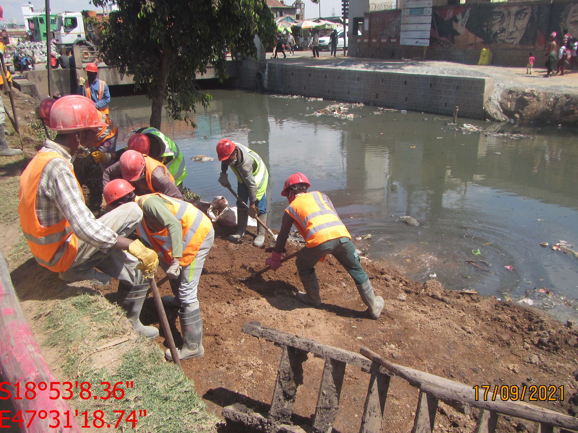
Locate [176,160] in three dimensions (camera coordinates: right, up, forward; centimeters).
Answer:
(-142, 71, 540)

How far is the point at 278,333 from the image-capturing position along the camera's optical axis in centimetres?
294

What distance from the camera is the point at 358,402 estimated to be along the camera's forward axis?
10.6 ft

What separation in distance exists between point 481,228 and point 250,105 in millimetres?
13682

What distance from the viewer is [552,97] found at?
42.4ft

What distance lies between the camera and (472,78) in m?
14.0

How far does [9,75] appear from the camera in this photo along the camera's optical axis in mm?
8439

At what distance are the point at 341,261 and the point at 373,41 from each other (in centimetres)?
2311

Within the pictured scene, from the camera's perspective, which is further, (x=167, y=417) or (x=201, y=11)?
(x=201, y=11)

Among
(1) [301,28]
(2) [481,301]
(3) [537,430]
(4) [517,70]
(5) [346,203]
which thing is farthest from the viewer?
(1) [301,28]

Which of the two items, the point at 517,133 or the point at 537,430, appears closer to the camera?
the point at 537,430

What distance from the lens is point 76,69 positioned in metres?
11.7

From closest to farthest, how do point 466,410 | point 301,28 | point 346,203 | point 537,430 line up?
point 537,430
point 466,410
point 346,203
point 301,28

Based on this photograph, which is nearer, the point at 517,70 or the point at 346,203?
the point at 346,203

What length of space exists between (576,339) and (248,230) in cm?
428

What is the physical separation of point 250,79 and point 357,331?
21.3m

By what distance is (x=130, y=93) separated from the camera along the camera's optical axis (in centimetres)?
2234

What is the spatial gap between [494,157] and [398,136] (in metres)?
3.03

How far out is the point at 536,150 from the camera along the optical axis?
424 inches

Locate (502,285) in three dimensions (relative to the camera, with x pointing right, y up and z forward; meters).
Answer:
(2.59, -0.84, 5.13)

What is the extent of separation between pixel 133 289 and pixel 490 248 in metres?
4.84

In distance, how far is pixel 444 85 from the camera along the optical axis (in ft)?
49.0

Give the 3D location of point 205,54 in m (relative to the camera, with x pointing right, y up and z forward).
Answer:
(-1.28, 2.49, 6.58)
